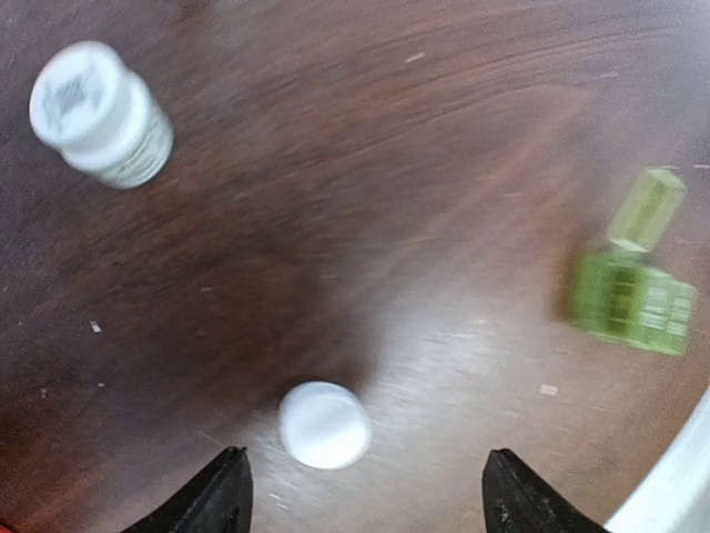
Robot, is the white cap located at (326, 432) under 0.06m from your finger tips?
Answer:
yes
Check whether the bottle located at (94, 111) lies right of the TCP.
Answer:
no
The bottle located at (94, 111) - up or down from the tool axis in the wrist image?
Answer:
up
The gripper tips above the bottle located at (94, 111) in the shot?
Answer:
no
